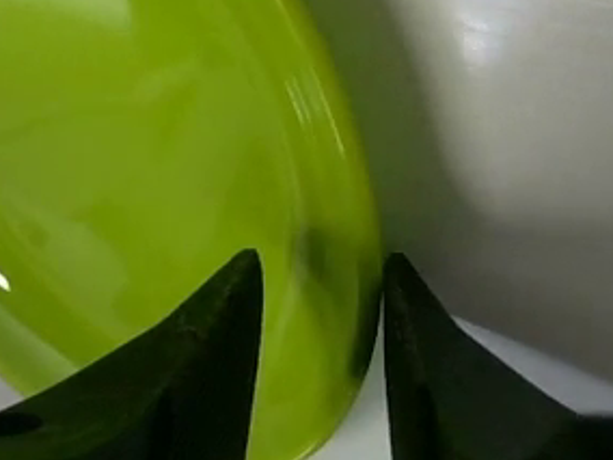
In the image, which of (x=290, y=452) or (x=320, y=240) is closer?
(x=320, y=240)

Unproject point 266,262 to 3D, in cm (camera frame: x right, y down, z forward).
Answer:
(-0.7, 0.6, 16.0)

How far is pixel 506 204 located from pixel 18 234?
127 mm

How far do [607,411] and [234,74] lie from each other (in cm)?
8.4

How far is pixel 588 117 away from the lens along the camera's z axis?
0.116 m

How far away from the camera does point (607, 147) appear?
11.7 cm

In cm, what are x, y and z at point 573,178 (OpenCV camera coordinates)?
(3.9, -0.8, 12.2)

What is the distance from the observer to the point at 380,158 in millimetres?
141

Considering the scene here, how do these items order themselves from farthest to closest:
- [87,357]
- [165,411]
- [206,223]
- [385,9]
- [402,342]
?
1. [87,357]
2. [206,223]
3. [385,9]
4. [402,342]
5. [165,411]

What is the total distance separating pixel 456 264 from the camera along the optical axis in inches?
5.61

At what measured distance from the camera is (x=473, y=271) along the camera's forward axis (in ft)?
0.463

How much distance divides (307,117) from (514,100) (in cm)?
3.3

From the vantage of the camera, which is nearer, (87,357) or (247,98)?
(247,98)

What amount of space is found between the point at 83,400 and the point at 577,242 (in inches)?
3.01

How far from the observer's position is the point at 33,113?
0.182 meters

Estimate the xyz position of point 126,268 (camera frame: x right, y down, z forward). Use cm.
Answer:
(-3.9, 0.8, 18.8)

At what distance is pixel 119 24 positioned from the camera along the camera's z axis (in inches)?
6.04

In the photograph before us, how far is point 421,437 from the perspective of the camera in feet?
0.242

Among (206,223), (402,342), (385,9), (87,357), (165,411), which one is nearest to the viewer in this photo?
(165,411)

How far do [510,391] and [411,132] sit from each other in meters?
0.057

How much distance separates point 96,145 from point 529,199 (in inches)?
3.57

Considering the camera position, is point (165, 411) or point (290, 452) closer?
point (165, 411)

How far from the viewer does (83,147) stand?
0.582 feet
